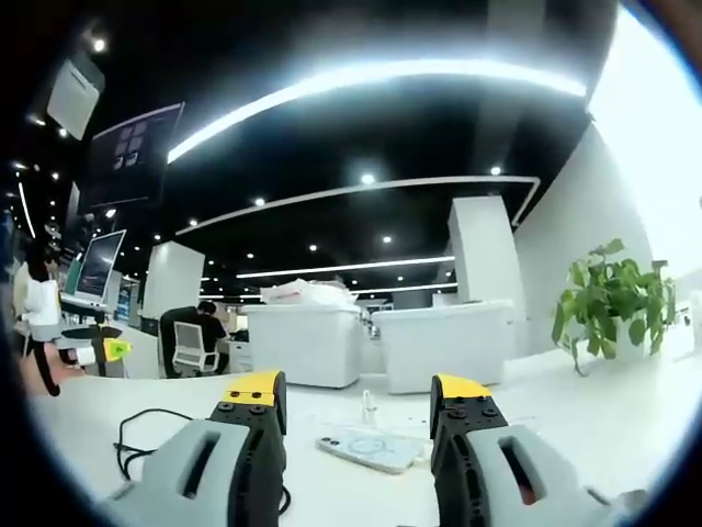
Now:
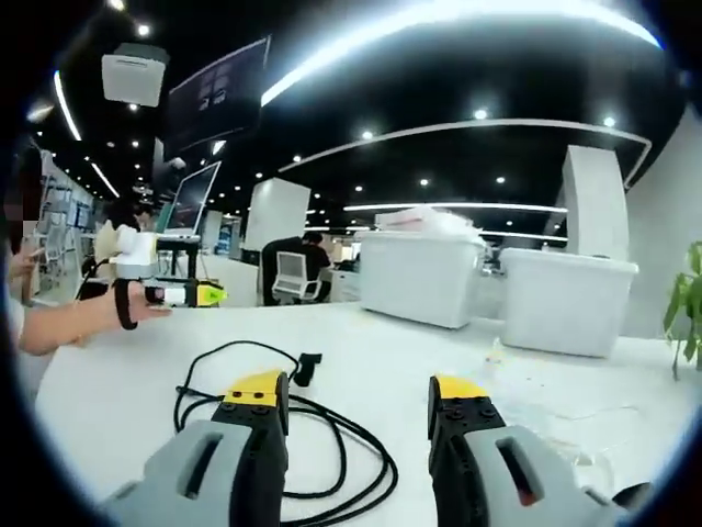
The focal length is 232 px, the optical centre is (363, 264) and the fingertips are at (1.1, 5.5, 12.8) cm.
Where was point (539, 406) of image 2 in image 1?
[418, 439]
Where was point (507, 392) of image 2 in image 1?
[389, 432]
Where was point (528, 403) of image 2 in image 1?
[408, 438]
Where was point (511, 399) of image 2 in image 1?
[393, 436]
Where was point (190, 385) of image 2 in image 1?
[124, 443]
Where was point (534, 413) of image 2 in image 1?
[412, 445]
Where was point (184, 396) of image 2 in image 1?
[121, 451]
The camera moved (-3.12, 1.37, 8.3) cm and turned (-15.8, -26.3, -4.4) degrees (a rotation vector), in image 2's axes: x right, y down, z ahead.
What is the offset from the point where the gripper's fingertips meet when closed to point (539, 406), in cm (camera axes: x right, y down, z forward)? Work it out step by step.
In image 1: (418, 439)
Lens distortion: too large to triangulate
Depth ~ 19.1 cm
Right of the camera ~ 22.7 cm
Down from the camera ~ 18.4 cm
From the fingertips = (right, down, depth) - fingertips = (22.7, 18.4, 19.1) - (1.1, 5.5, 12.8) = (21.6, 12.9, 6.3) cm
Is that point where the fingertips would close? no
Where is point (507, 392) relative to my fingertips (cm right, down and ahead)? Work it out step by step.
In image 1: (389, 432)
Lens distortion: large, but it mostly cancels out here
Without the rotation = (389, 432) rotated by (15.8, 26.3, 4.4) degrees = (486, 370)
Disparity in y = 370 - 392 = -22 px
Pixels from centre = 370 - 264 = 106 px
Depth = (focal length * move down - pixels from centre * move ahead) / disparity = (232 * 1.37 - 106 * 8.3) / (-22) = (317.84 - 879.8) / (-22) = -561.96 / (-22) = 25.5 cm
Right of the camera ~ 21.2 cm
Down from the camera ~ 18.9 cm
From the fingertips = (right, down, depth) - fingertips = (21.2, 18.9, 25.5) - (1.1, 5.5, 12.8) = (20.1, 13.4, 12.7) cm
Is that point where the fingertips would close? no
